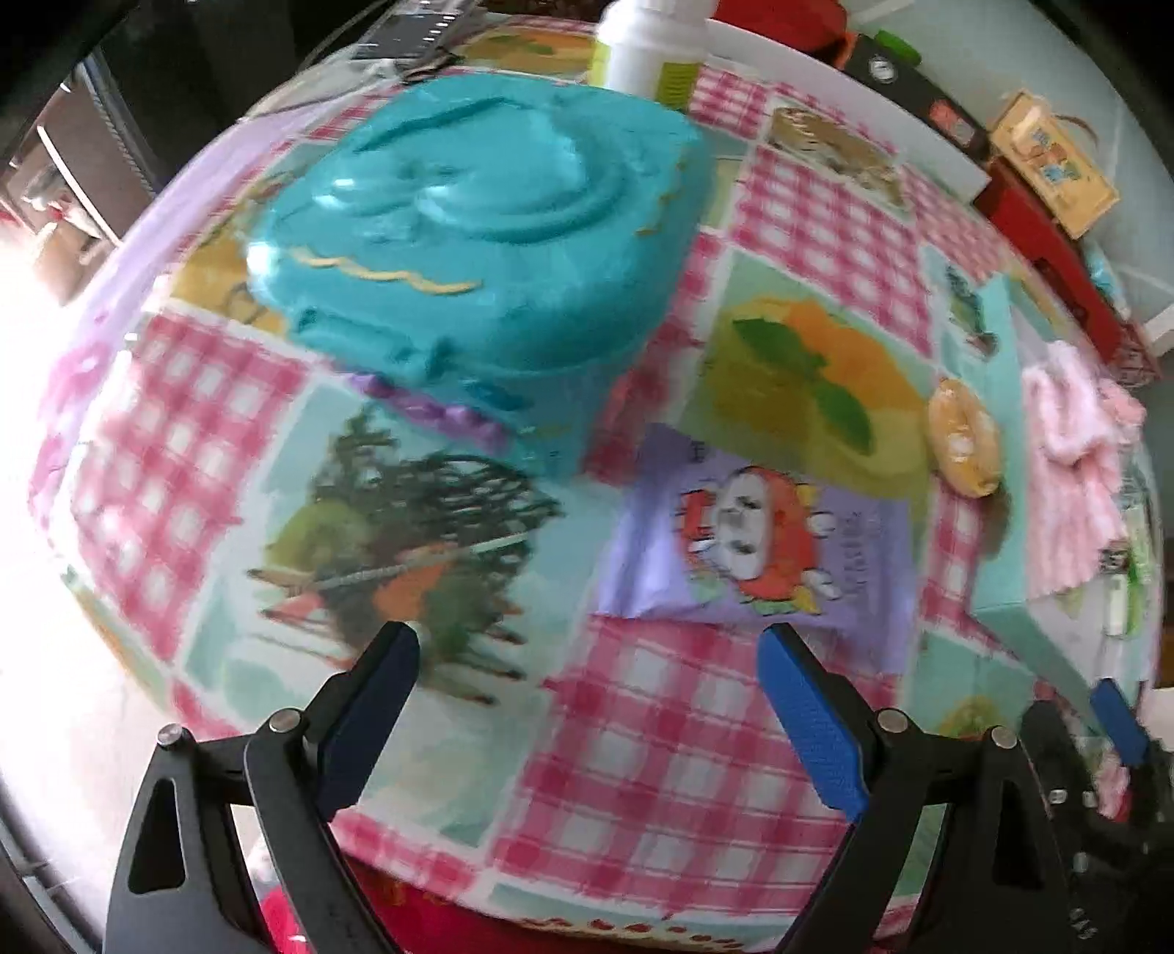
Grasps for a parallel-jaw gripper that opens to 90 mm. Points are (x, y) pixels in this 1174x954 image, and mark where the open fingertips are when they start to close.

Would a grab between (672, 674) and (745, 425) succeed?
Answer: Yes

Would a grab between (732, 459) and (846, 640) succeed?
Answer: No

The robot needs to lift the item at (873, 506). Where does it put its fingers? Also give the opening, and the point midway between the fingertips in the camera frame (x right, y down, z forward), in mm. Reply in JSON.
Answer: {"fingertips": [[760, 666], [798, 448]], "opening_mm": 72, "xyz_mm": [62, 14, 130]}

